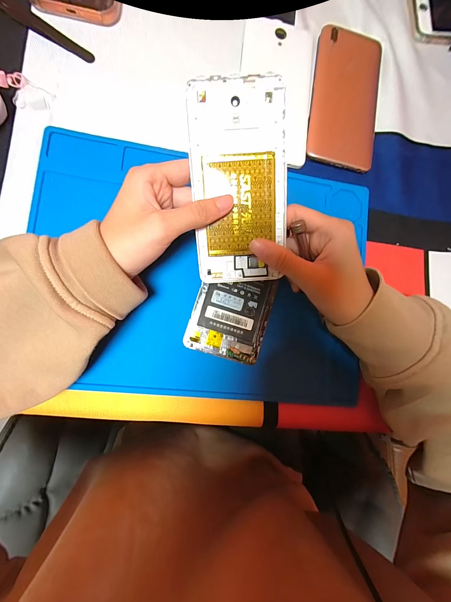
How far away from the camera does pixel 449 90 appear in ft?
0.96

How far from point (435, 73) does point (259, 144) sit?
28.9 cm

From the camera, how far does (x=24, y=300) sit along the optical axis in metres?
0.17

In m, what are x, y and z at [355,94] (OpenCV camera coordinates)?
(0.140, -0.222, 0.267)

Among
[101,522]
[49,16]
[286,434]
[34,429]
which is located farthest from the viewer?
[286,434]

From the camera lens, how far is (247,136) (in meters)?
0.18

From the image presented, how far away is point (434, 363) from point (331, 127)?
9.72 inches

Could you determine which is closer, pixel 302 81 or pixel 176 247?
pixel 176 247

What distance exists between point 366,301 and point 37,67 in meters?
0.36

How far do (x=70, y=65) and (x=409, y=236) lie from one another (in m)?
0.39

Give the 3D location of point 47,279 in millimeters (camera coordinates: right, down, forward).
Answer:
(-110, -14, 154)

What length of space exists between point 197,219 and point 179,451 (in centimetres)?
29.4

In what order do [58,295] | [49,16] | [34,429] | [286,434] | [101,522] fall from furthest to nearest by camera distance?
[286,434]
[34,429]
[49,16]
[101,522]
[58,295]

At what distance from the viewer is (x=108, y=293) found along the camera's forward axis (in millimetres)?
169

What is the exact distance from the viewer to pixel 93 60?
237mm

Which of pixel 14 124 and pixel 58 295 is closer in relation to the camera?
pixel 58 295

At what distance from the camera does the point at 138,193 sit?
0.17m

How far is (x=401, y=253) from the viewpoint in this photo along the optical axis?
270 millimetres

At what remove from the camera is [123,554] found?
18.0 cm

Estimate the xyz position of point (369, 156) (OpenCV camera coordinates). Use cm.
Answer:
(15.3, -15.5, 26.5)

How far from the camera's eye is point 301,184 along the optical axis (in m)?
0.26

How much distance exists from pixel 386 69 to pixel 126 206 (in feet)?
1.09

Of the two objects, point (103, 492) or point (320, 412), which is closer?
point (103, 492)
